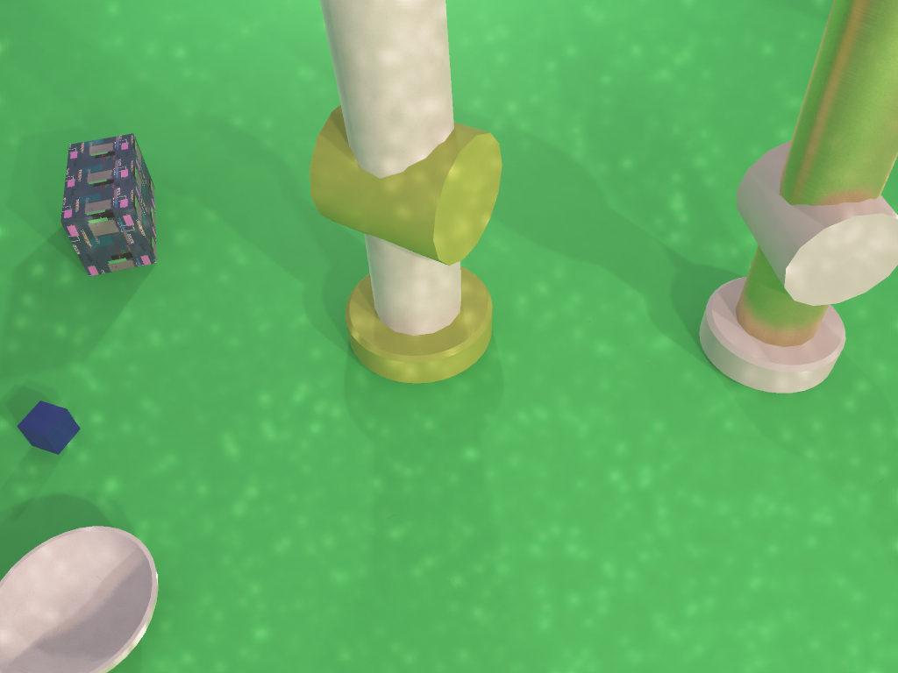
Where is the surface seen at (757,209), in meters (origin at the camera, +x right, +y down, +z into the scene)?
(0.229, -0.094, 0.559)

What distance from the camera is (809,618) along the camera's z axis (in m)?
0.497

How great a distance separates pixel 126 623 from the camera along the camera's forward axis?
1.656 ft

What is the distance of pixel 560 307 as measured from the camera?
699 millimetres

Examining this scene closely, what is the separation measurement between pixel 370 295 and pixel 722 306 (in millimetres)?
305

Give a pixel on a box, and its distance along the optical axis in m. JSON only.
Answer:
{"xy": [110, 205], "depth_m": 0.711}

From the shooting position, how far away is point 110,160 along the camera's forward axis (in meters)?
0.762

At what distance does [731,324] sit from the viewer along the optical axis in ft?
2.067

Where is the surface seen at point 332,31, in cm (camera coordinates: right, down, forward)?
(-6.9, -18.2, 44.9)

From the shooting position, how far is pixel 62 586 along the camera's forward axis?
0.521m

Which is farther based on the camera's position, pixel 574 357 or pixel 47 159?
pixel 47 159

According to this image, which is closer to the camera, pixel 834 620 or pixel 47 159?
pixel 834 620

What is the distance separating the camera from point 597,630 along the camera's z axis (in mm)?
496

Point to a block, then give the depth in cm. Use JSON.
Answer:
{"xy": [49, 427], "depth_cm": 59.0}

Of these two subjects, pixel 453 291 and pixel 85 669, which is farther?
pixel 453 291

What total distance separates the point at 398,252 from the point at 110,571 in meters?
0.306

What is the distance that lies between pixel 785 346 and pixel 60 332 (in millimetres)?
640

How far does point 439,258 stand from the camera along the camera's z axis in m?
0.535

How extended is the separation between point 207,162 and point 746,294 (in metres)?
0.612
